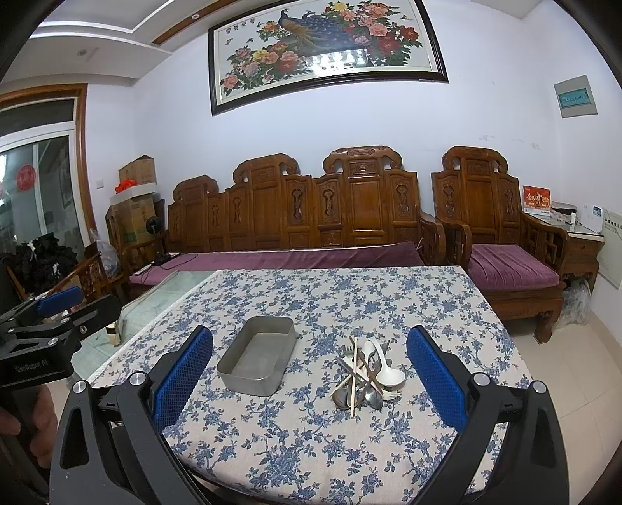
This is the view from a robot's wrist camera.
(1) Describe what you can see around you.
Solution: I'm in a living room, facing a table with a patterned cloth that holds an empty grey tray and a pile of spoons and other utensils. Behind it are a carved wooden sofa and a matching armchair with purple cushions, and a framed picture of a peacock and flowers hangs on the white wall. Two black gripper arms with blue pads reach in from the bottom of the view.
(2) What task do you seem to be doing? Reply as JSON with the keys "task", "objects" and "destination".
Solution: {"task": "probably moving the utensils into the tray", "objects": ["spoons", "chopsticks", "other utensils"], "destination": "grey tray"}
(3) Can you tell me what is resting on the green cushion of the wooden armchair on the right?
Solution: The armchair's cushion is purple, not green, and nothing is resting on it.
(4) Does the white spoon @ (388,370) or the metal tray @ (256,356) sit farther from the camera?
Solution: The metal tray
